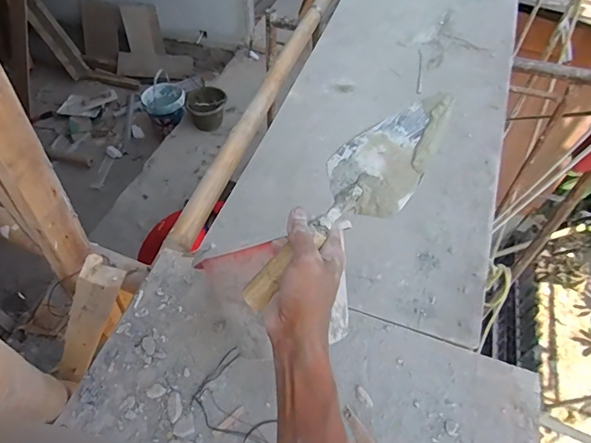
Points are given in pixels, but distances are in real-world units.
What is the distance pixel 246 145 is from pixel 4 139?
0.593 metres

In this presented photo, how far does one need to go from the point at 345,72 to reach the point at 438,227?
0.550m

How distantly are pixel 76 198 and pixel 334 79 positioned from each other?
7.034ft

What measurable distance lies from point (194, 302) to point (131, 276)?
0.205m

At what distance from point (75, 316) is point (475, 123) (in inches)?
38.72

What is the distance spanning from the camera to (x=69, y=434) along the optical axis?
605 millimetres

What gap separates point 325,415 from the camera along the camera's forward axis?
35.9 centimetres

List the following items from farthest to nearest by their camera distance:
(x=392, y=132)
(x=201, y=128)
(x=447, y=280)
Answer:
(x=201, y=128), (x=447, y=280), (x=392, y=132)

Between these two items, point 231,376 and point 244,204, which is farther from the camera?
point 244,204

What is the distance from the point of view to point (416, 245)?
2.680 ft

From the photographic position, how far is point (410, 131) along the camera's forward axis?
403 mm

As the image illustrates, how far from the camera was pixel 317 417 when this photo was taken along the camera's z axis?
359 mm

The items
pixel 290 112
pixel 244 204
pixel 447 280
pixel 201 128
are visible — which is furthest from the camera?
pixel 201 128

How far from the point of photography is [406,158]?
41.2cm

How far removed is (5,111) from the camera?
0.492m

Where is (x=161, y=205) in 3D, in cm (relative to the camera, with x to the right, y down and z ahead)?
(-73.8, -8.7, 217.5)

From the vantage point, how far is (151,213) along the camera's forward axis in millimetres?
2134

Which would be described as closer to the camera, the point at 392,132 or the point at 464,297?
the point at 392,132

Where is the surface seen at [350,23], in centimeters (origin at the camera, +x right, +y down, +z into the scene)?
(16.9, -61.8, 127.5)

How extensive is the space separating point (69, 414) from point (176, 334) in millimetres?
204

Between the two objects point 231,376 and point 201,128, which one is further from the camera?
point 201,128

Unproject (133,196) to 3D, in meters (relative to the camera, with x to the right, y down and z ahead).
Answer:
(-0.901, -0.141, 2.174)

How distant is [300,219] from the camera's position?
1.366 feet
